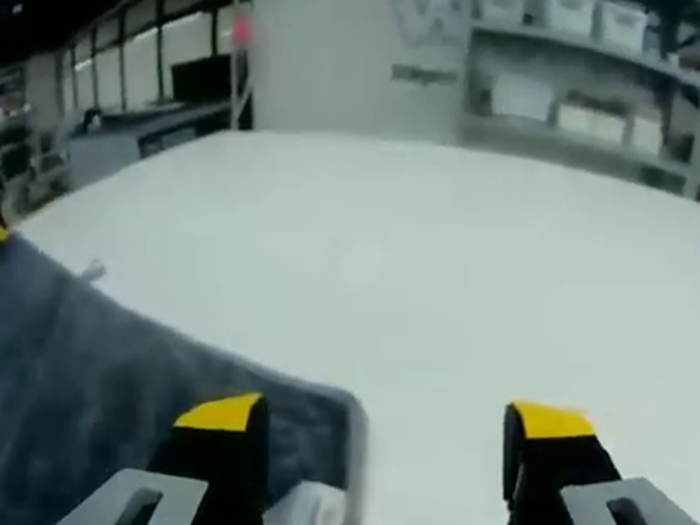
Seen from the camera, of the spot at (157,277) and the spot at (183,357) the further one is the spot at (157,277).
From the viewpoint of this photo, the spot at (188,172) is 64.9 centimeters away.
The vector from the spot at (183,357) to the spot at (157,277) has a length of 13.8 centimeters.
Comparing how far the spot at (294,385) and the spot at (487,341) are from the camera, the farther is the spot at (487,341).
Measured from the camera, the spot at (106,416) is 16.1 centimeters away.
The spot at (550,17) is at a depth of 118.5 centimeters.
